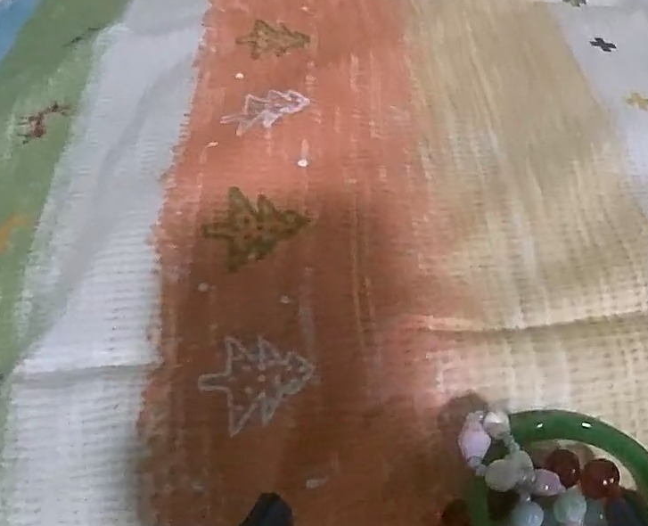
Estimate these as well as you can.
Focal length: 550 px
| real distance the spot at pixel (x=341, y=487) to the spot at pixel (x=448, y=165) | 142 mm |
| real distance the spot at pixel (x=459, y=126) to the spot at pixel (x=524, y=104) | 38 mm |
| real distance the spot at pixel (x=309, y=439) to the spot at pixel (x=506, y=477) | 66 mm |
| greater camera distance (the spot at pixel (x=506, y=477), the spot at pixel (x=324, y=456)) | The spot at pixel (x=324, y=456) |
